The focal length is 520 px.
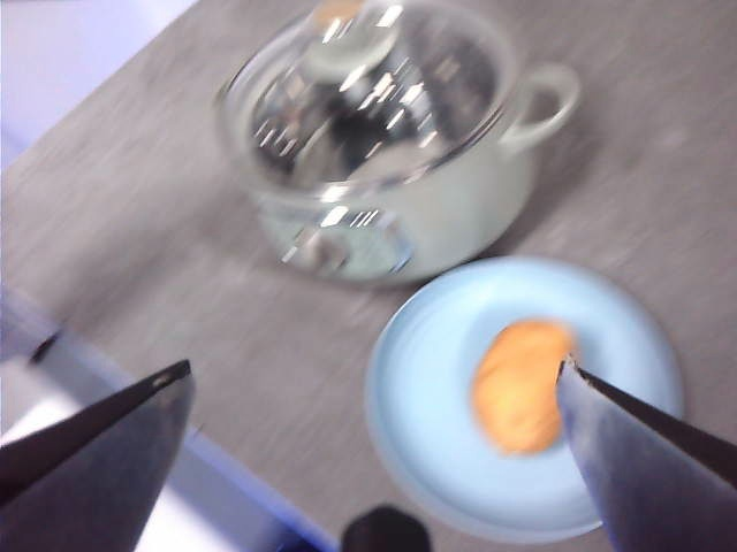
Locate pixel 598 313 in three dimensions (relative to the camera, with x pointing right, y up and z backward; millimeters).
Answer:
(161, -29, -381)

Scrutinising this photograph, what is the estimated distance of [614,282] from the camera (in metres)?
0.401

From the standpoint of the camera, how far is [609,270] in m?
0.407

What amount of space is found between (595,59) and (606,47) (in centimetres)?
2.0

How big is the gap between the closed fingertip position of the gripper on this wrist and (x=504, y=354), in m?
0.216

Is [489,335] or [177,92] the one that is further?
[177,92]

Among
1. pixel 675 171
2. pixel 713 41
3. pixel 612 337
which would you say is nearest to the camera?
pixel 612 337

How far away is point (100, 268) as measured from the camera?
22.36 inches

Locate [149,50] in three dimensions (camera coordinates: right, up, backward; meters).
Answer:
(-0.360, 0.354, -0.822)

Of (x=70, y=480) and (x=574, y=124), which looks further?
(x=574, y=124)

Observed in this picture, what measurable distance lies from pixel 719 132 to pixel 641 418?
1.472ft

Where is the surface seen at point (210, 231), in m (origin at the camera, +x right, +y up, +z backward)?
(-0.179, 0.046, -0.555)

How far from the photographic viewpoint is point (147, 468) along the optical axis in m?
0.107

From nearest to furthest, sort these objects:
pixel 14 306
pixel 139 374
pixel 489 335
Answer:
pixel 489 335, pixel 139 374, pixel 14 306

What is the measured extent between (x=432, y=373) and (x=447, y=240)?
0.334 feet

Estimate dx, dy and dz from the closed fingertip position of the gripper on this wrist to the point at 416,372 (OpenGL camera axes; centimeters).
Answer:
(3.0, -5.0, -26.6)

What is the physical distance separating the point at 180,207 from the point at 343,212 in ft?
1.011

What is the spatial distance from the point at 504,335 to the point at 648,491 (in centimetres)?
25.0

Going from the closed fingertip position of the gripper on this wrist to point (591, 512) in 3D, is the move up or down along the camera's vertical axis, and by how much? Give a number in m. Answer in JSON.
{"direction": "down", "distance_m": 0.117}

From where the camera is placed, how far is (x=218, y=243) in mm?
543

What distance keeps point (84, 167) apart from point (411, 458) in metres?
0.587

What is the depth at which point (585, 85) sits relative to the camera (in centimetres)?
52.0

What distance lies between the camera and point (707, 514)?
0.083 meters

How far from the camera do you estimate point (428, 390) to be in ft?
1.278

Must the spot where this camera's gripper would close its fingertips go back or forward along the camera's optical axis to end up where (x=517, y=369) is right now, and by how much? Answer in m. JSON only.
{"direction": "forward", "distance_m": 0.188}

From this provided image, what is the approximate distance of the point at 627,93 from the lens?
50.0cm

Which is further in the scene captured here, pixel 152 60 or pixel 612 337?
pixel 152 60
